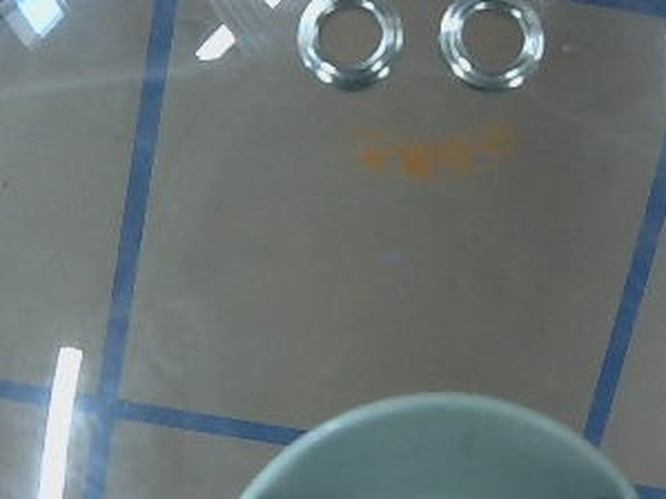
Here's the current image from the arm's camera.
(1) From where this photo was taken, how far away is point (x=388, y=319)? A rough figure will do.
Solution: 48 centimetres.
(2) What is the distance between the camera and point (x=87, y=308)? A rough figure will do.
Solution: 45 centimetres.
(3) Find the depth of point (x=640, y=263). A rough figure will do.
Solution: 46 centimetres.
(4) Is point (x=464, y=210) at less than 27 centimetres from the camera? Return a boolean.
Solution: False
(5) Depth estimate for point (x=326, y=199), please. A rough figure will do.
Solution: 44 centimetres.
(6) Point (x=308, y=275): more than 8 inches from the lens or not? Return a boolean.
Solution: True
